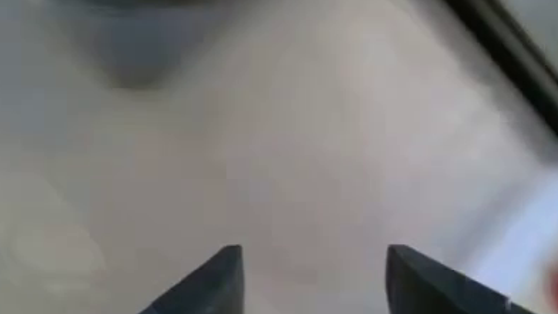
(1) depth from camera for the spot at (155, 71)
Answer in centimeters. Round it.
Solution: It's about 22 centimeters away.
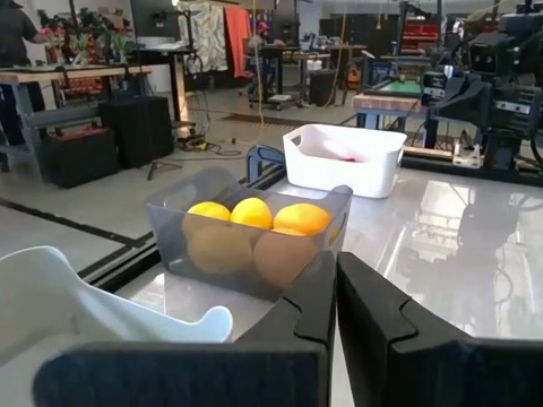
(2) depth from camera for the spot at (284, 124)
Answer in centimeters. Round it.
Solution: It's about 476 centimeters away.
